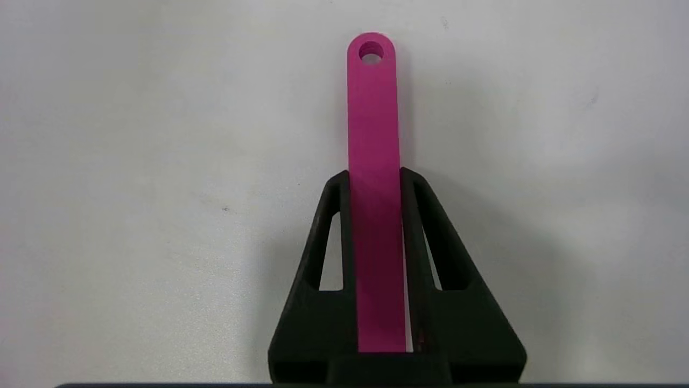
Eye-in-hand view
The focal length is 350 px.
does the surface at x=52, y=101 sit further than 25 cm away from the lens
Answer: No.
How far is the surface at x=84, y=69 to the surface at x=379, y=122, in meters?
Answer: About 0.12 m apart.
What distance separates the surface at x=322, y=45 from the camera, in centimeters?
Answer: 14 cm, roughly.
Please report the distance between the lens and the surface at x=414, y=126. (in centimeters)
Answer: That's 13 cm.
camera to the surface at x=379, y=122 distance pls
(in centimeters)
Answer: It's roughly 12 cm from the lens.
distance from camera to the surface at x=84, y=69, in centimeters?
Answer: Its depth is about 14 cm.
